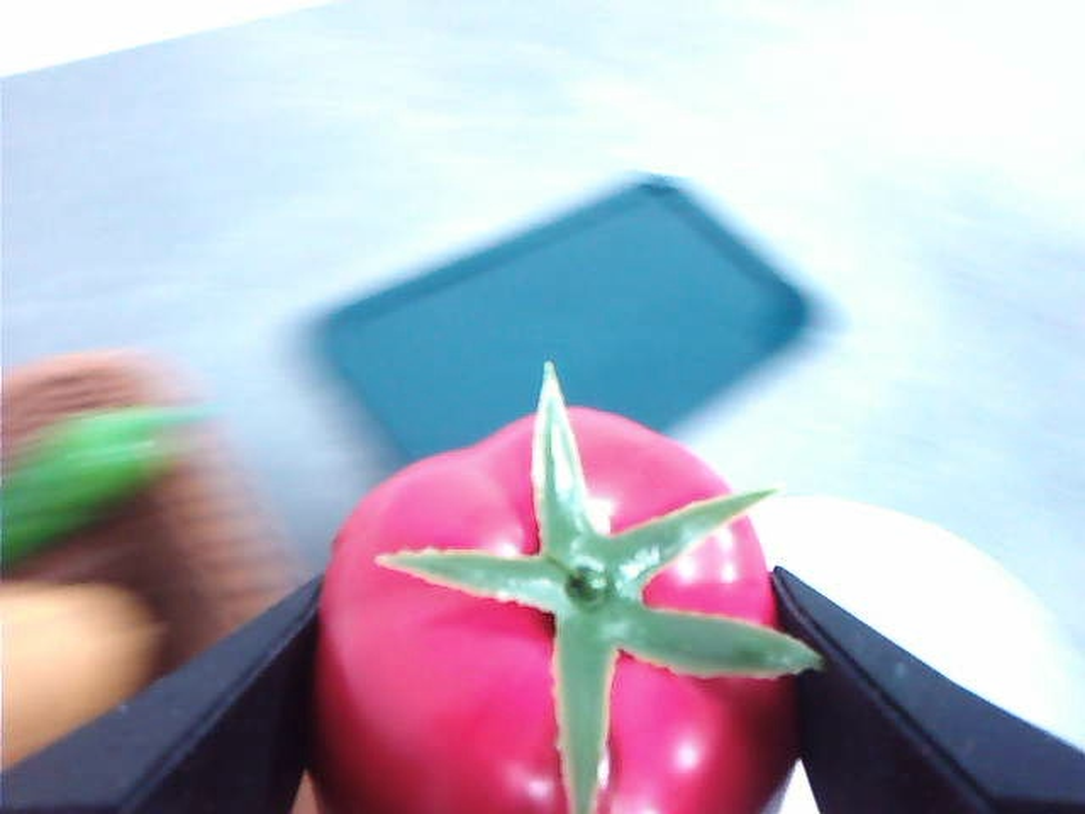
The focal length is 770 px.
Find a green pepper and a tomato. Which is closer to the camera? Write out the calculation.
Green pepper: pixel (89, 462), depth ≈ 26.2 cm
Tomato: pixel (434, 674), depth ≈ 9.7 cm
Comparison: 9.7 < 26.2
Answer: tomato
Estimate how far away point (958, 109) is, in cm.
63.6
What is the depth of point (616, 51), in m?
0.606
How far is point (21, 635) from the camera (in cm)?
23.6
